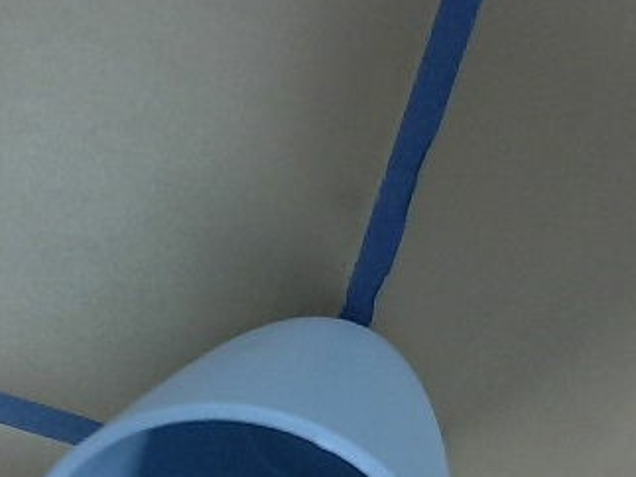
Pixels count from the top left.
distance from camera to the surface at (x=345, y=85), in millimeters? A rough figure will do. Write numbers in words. two hundred forty-four millimetres
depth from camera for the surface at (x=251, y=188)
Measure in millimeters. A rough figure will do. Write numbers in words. two hundred fifty-four millimetres
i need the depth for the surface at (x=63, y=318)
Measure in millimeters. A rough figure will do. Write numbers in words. two hundred seventy millimetres
